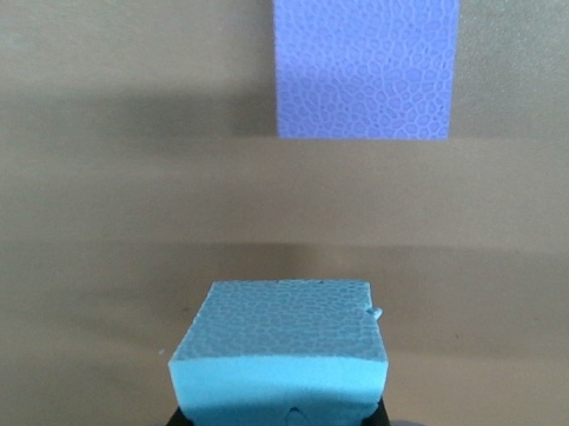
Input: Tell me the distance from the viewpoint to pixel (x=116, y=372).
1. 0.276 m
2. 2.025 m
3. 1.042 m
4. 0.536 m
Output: 1. 0.276 m
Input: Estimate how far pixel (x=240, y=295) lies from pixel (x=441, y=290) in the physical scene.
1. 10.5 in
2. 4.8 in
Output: 2. 4.8 in
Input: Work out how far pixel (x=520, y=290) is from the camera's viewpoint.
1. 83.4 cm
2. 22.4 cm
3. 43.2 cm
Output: 2. 22.4 cm
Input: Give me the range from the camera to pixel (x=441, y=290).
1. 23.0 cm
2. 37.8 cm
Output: 1. 23.0 cm
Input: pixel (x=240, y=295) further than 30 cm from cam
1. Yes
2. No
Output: 2. No
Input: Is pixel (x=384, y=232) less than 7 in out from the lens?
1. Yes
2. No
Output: 2. No
